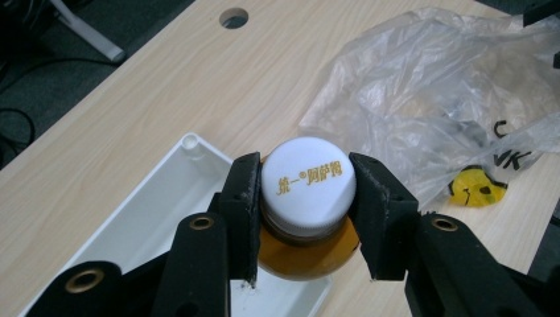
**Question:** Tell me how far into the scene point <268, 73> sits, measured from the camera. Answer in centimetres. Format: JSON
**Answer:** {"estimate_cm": 42.7}

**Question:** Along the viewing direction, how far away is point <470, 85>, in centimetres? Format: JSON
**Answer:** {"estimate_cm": 36.4}

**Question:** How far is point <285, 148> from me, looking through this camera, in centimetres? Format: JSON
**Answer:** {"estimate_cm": 9.5}

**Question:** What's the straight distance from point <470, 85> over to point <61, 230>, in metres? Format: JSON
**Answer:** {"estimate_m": 0.549}

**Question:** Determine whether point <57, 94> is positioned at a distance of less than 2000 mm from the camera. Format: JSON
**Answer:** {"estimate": true}

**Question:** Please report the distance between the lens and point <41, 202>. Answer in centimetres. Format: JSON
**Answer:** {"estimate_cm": 36.8}

